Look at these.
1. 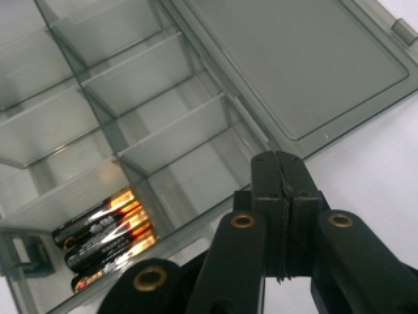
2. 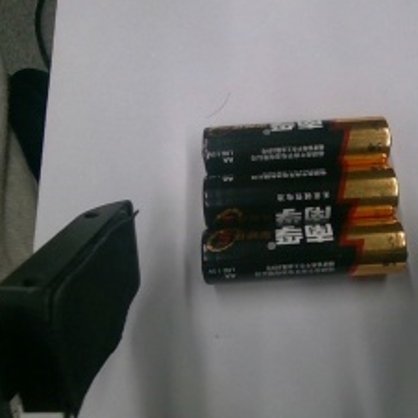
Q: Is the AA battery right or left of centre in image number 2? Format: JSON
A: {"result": "right"}
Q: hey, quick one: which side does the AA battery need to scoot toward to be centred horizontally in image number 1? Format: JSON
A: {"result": "right"}
